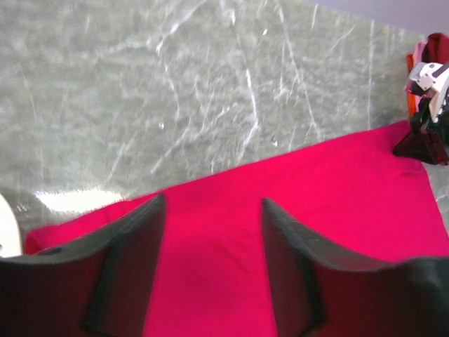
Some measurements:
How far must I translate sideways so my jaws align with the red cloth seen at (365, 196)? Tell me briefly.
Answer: I'd say 25.1 cm to the right.
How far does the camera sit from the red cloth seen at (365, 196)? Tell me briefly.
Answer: Looks like 47.5 cm.
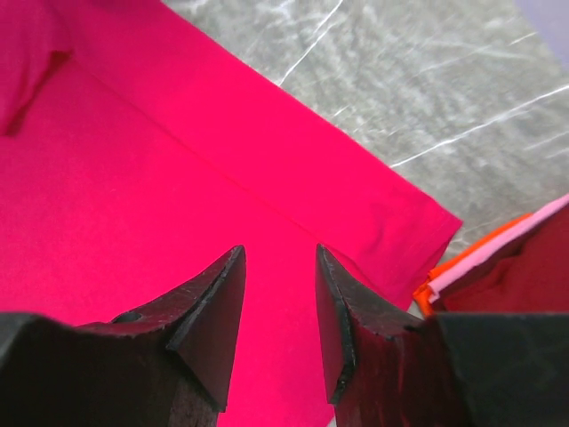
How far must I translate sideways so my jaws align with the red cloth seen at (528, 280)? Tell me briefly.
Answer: I'd say 19.4 cm to the right.
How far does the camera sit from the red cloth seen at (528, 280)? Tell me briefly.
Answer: Looks like 27.6 cm.
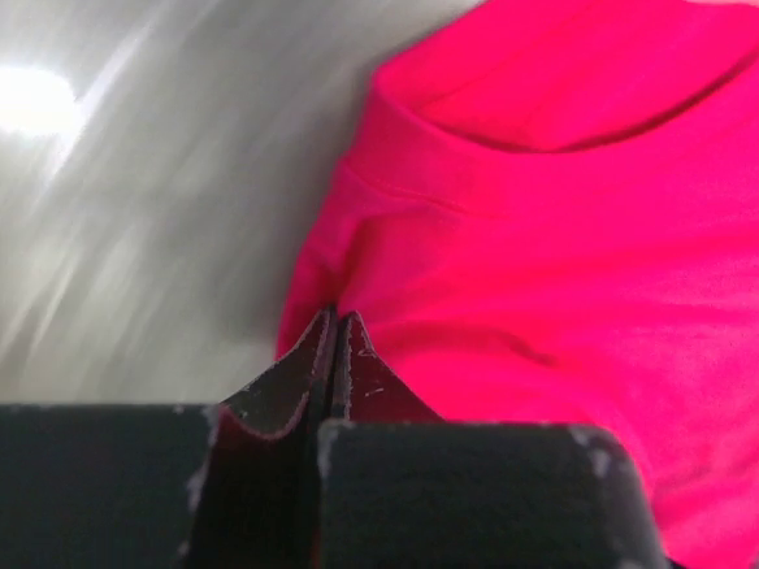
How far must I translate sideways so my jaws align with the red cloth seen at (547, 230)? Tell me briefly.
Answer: I'd say 6.1 cm to the right.
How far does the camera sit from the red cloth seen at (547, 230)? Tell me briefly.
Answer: Looks like 15.1 cm.
